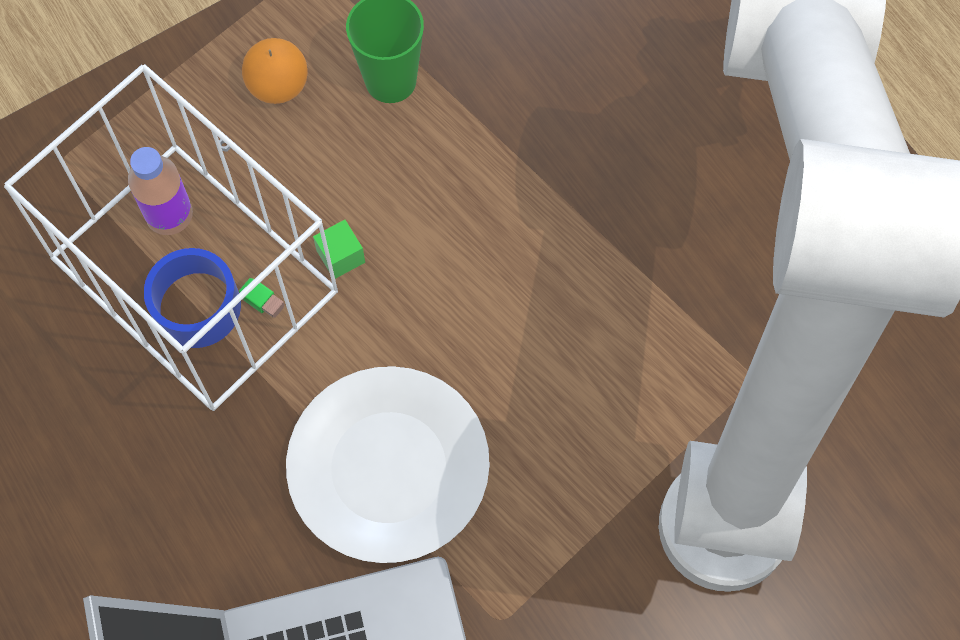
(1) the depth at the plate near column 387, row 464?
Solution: Around 1.56 metres
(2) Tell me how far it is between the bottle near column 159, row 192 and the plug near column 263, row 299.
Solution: Around 0.15 metres
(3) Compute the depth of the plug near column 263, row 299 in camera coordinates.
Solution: Around 1.61 metres
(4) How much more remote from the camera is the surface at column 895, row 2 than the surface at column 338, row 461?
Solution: Around 1.16 metres
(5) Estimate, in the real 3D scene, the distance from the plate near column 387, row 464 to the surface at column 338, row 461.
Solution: Around 0.05 metres
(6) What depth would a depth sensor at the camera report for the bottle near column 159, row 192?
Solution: Around 1.57 metres
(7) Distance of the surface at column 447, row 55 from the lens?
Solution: Around 1.73 metres
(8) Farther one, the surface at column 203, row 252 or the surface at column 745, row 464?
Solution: The surface at column 203, row 252
